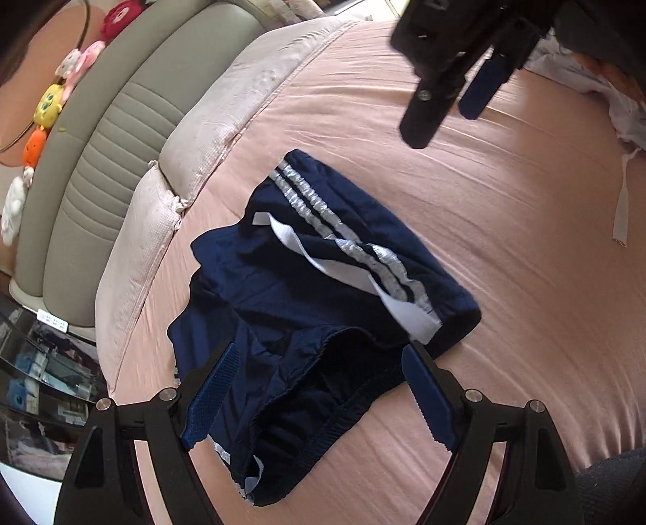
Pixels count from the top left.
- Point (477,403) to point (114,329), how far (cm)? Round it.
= 79
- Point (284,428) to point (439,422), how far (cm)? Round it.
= 15
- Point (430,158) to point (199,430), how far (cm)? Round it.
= 24
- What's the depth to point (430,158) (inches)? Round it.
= 7
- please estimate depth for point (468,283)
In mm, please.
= 151
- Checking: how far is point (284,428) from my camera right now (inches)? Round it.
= 7
